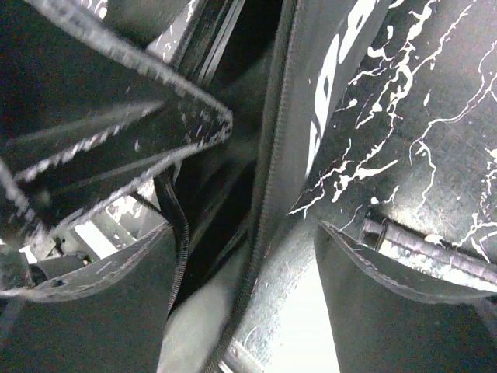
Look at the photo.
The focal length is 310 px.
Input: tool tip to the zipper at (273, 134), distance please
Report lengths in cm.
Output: 6.8 cm.
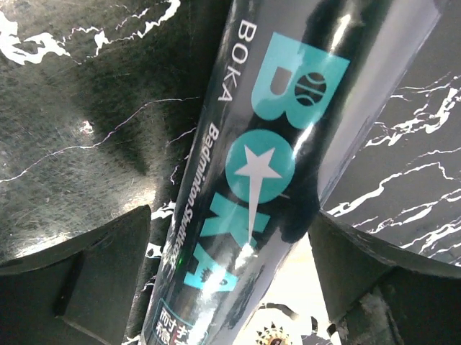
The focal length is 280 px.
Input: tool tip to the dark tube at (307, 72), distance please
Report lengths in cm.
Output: 8.7 cm.
